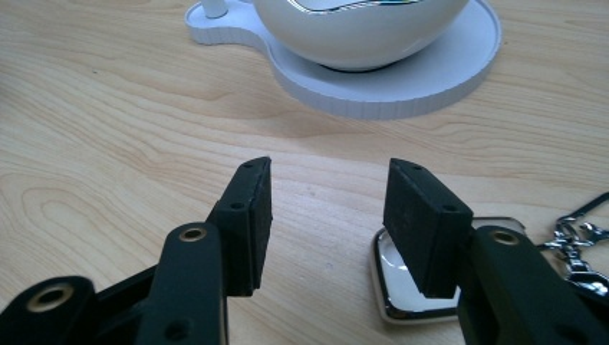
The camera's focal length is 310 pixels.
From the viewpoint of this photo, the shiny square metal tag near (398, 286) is thirteen centimetres away.
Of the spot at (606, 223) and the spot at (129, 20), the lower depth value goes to the spot at (606, 223).
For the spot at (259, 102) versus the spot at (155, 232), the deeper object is the spot at (259, 102).
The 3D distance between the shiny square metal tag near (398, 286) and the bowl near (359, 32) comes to twelve centimetres.
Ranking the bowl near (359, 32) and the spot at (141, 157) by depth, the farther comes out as the spot at (141, 157).
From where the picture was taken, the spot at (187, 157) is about twenty centimetres away.
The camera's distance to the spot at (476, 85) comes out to twenty centimetres.
